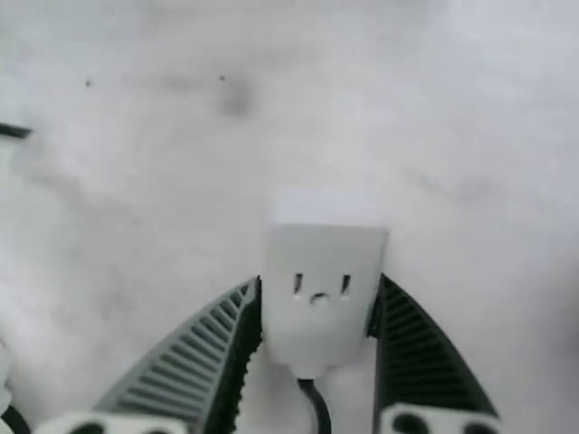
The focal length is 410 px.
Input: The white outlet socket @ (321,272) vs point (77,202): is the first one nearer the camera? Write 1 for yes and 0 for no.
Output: 1
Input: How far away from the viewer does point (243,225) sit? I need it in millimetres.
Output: 133 mm
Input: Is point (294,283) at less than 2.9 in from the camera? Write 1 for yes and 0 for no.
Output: 0
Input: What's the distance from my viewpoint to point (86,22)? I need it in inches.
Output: 4.6 in
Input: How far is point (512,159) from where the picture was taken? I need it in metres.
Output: 0.121 m
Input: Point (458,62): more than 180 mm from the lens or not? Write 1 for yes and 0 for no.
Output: 0
